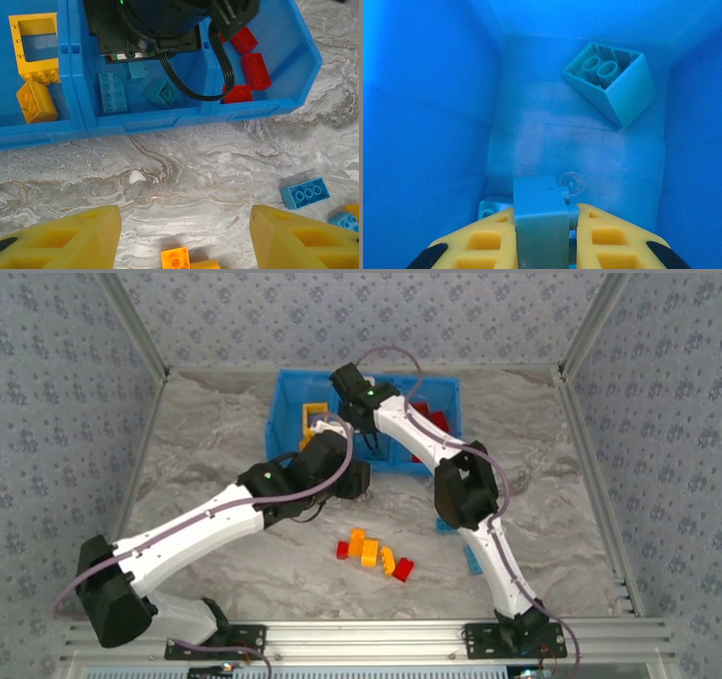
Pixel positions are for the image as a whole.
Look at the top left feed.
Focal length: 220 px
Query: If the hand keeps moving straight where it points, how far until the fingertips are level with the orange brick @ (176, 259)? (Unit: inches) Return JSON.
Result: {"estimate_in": 3.9}
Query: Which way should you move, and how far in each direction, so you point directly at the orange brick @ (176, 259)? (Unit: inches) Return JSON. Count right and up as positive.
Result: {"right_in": -0.4, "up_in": -6.7}
